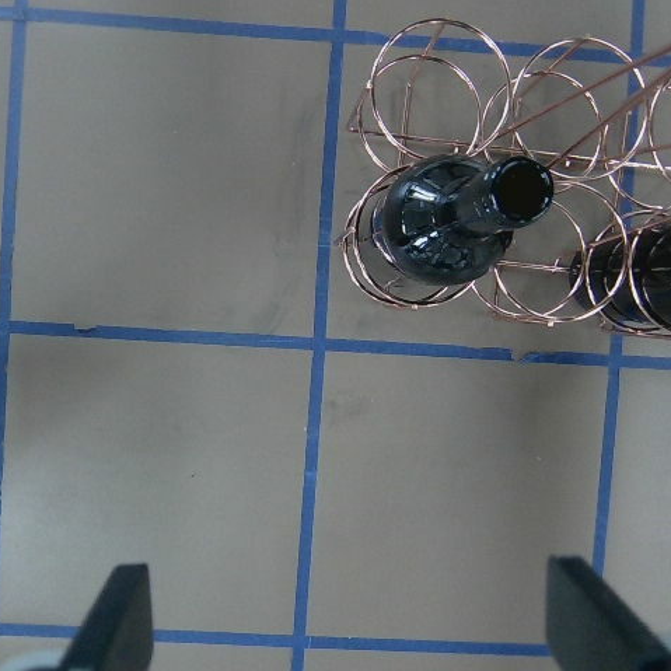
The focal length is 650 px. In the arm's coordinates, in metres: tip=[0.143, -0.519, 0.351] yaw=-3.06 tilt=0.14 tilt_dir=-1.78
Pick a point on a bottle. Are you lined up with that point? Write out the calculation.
Bottle: at (450, 215)
Where the gripper would land: (295, 417)
Error right in the image ≈ 0.070 m
Error up in the image ≈ 0.117 m
Image right, in the arm's axes = (cos(yaw), sin(yaw)) = (cos(-3.06), sin(-3.06)) = (-0.997, -0.082)
Image up, in the arm's axes = (-sin(yaw), cos(yaw)) = (0.082, -0.997)
Move = error right × image right + error up × image up = 0.070 × (-0.997, -0.082) + 0.117 × (0.082, -0.997) = (-0.060, -0.122) m
Goal = tip + move = (0.143, -0.519) + (-0.060, -0.122) = (0.083, -0.641) m
Length of the move = √((-0.060)² + (-0.122)²) = 0.136 m
Lined up (within 0.02 m)? 0.136 ≥ 0.02, so no
